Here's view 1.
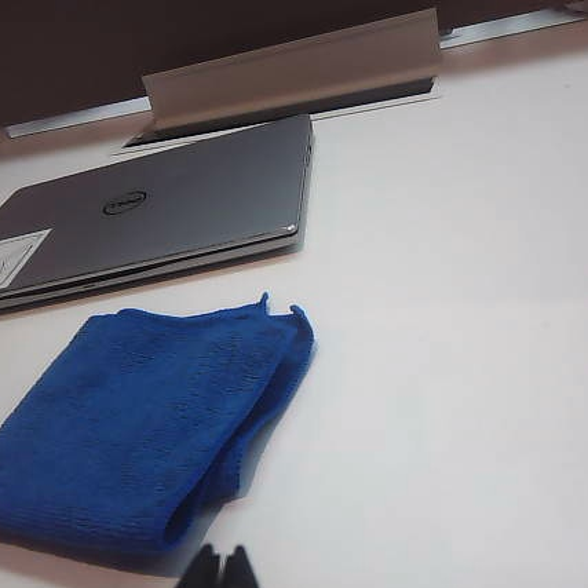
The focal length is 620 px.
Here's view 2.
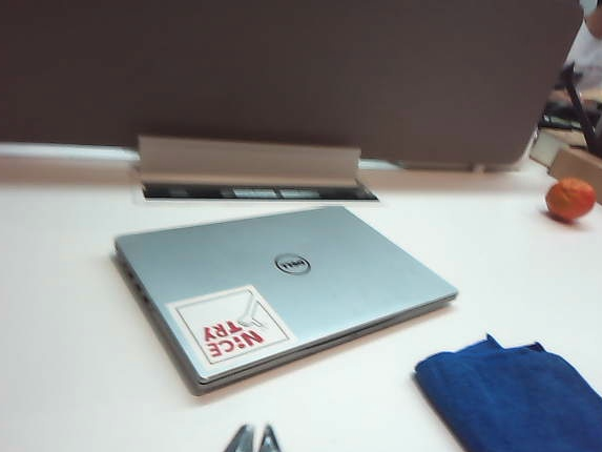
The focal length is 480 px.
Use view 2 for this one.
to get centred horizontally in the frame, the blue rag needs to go left.
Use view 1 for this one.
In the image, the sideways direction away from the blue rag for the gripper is right.
